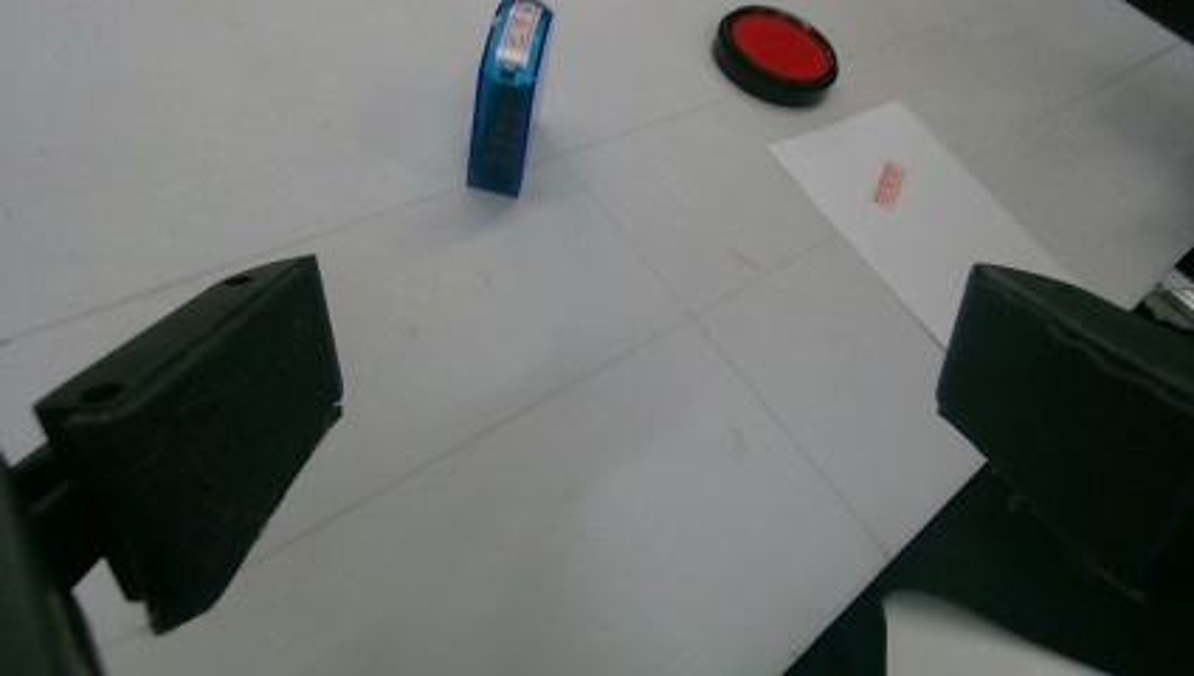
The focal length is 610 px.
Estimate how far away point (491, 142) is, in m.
0.223
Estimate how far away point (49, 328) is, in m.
0.175
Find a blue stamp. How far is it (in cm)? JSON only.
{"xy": [508, 94], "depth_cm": 20.6}
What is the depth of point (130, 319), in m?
0.182
